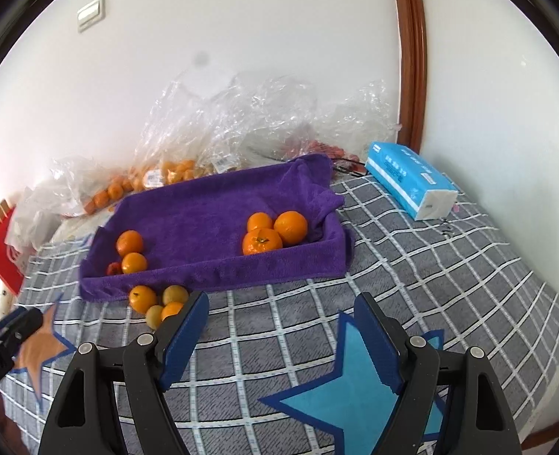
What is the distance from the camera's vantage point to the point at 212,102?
1.363 ft

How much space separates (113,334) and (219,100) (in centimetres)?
46.0

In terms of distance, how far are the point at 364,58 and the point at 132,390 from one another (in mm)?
651

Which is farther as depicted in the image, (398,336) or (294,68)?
(294,68)

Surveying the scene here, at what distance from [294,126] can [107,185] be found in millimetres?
433

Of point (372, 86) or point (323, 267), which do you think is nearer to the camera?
point (323, 267)

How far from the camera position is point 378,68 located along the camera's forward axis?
17.21 inches

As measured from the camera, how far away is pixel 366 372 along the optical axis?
0.483 feet

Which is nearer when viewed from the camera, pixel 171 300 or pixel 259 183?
pixel 171 300

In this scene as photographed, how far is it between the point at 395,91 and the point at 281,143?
0.384 metres

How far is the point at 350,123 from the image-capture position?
435 mm

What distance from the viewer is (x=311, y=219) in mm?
287

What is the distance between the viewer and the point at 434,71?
0.363 m

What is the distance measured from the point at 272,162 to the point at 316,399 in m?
0.381

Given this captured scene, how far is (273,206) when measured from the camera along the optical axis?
33.5 cm

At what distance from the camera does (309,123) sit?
357mm

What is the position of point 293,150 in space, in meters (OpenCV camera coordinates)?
(0.026, -0.143, 0.409)

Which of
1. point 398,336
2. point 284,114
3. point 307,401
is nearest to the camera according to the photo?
point 398,336

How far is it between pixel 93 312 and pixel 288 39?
1.999 feet

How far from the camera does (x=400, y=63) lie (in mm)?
426

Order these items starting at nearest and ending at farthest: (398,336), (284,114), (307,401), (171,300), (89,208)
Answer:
(398,336) < (307,401) < (171,300) < (284,114) < (89,208)

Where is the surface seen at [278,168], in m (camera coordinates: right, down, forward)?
(-0.002, -0.100, 0.377)

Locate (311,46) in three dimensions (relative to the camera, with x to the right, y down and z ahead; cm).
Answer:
(7.1, -41.4, 39.6)
